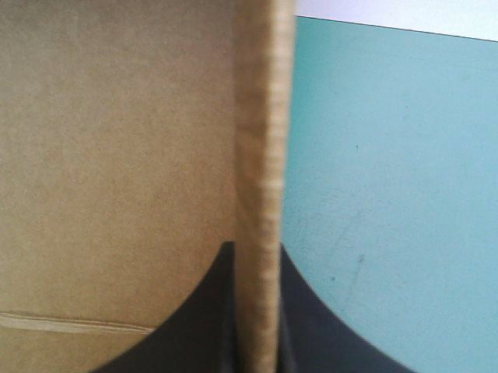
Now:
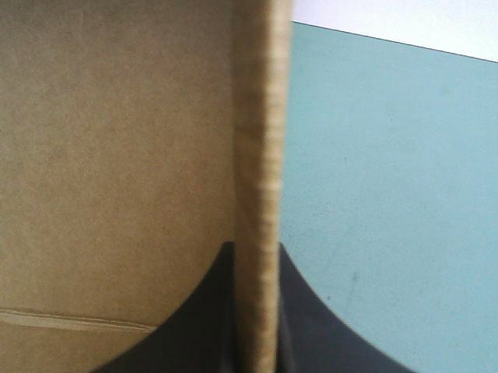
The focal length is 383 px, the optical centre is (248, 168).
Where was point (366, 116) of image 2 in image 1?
[380, 104]
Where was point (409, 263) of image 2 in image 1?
[417, 246]
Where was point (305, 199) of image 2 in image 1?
[315, 185]
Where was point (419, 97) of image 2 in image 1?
[437, 84]
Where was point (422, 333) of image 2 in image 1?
[427, 315]
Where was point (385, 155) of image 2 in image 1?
[398, 142]
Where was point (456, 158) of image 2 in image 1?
[473, 143]
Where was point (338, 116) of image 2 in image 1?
[352, 105]
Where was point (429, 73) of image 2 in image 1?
[449, 59]
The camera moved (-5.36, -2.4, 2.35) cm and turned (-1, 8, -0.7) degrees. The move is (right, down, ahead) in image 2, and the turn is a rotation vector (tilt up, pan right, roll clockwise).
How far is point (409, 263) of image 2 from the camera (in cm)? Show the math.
In image 1: (417, 246)
Lens distortion: small
Corrected for the turn = (417, 246) rotated by (1, -8, 0.7) degrees = (355, 237)
Disparity in x = 355 - 409 = -54 px
Pixels from centre = 355 - 248 = 107 px
Depth = (focal length * move right - pixels from centre * move ahead) / disparity = (383 * (-5.36) - 107 * 2.35) / (-54) = (-2052.88 - 251.45) / (-54) = -2304.33 / (-54) = 42.7 cm
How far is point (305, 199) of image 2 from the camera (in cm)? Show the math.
In image 1: (315, 185)
Lens distortion: small
Corrected for the turn = (315, 185) rotated by (1, -8, 0.7) degrees = (261, 179)
Disparity in x = 261 - 305 = -44 px
Pixels from centre = 261 - 248 = 13 px
Depth = (focal length * move right - pixels from centre * move ahead) / disparity = (383 * (-5.36) - 13 * 2.35) / (-44) = (-2052.88 - 30.55) / (-44) = -2083.43 / (-44) = 47.4 cm
